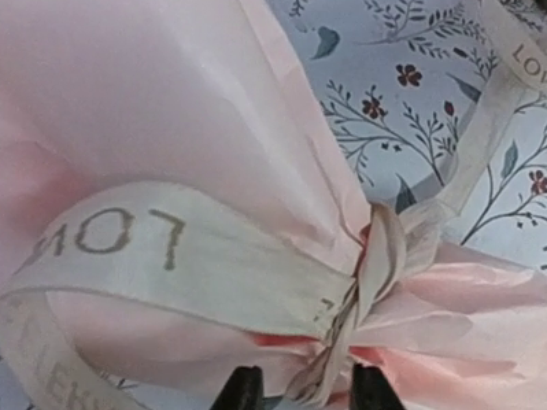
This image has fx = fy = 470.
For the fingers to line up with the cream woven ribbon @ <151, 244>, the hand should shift 2.7cm to the left.
